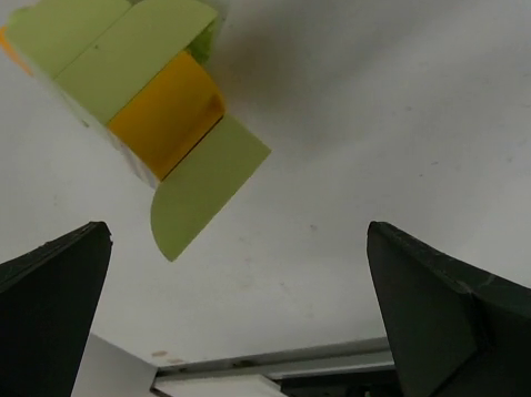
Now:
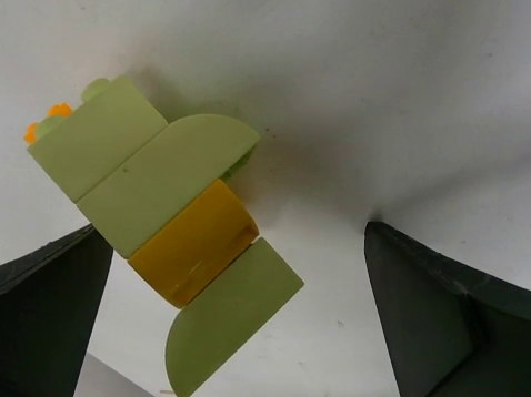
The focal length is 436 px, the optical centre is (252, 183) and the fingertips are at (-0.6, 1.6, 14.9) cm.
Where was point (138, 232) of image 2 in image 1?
[115, 101]
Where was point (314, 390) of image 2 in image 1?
[298, 315]
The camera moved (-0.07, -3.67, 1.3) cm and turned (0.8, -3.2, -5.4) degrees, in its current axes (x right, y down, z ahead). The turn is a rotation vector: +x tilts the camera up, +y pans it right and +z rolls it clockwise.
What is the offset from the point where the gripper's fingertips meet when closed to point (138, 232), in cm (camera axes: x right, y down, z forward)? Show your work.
Match in image 1: (115, 101)
Lens distortion: small
Corrected for the turn = (115, 101) rotated by (-0.8, 3.2, 5.4) degrees = (149, 97)
Shift in y = 97 - 232 = -135 px
Pixels from centre = 97 - 183 = -86 px
Depth = (focal length * move down - pixels from centre * move ahead) / shift = (436 * (-3.67) - (-86) * 1.3) / (-135) = (-1600.12 - (-111.8)) / (-135) = -1488.32 / (-135) = 11.0 cm
Right of the camera = (x - centre x) * depth / focal length = (138 - 252) * 11.0 / 436 = -2.9 cm
Down from the camera = (y - centre y) * depth / focal length = (232 - 183) * 11.0 / 436 = 1.2 cm
Offset = (right, down, depth) - fingertips = (-2.9, 1.2, 11.0) - (-0.6, 1.6, 14.9) = (-2.3, -0.4, -3.9) cm
Would the fingertips close on that exact spot? no
